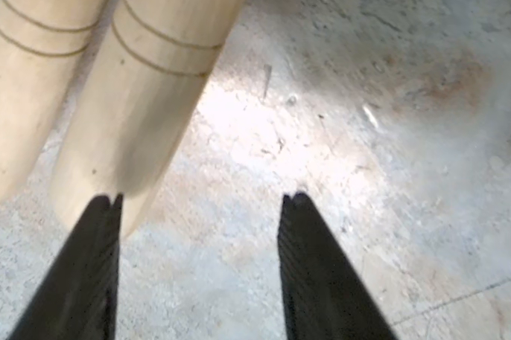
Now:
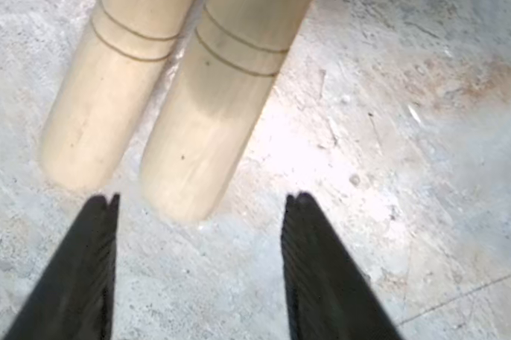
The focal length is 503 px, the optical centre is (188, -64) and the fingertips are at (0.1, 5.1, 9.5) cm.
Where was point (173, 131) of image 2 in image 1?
[83, 140]
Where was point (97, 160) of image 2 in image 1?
out of view
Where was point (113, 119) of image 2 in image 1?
[16, 123]
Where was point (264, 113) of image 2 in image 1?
[196, 115]
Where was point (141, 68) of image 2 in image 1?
[46, 64]
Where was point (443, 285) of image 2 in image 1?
[397, 303]
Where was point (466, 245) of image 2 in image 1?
[424, 261]
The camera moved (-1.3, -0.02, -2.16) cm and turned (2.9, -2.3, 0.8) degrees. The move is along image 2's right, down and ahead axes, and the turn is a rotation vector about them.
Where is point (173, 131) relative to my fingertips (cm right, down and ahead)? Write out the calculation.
Match in image 1: (83, 140)
Lens distortion: small
Without the rotation = (83, 140) rotated by (-2.9, 2.3, -0.8) degrees = (105, 170)
Shift in x = 105 - 173 = -68 px
Pixels from centre = 105 - 188 = -83 px
Depth = (focal length * move right - pixels from centre * move ahead) / shift = (503 * (-1.3) - (-83) * (-2.16)) / (-68) = (-653.9 - 179.28) / (-68) = -833.18 / (-68) = 12.3 cm
Right of the camera ≈ -0.4 cm
Down from the camera ≈ 4.4 cm
From the fingertips = (right, down, depth) - fingertips = (-0.4, 4.4, 12.3) - (0.1, 5.1, 9.5) = (-0.5, -0.7, 2.8) cm
Would closing now pinch that exact spot? no
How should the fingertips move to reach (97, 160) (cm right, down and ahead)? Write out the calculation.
Match in image 1: out of view, so can't triangulate
Estimated depth ≈ 13.3 cm
Right of the camera ≈ -2.4 cm
Down from the camera ≈ 5.6 cm
From the fingertips = (right, down, depth) - fingertips = (-2.4, 5.6, 13.3) - (0.1, 5.1, 9.5) = (-2.5, 0.5, 3.8) cm
Would closing now pinch that exact spot? no
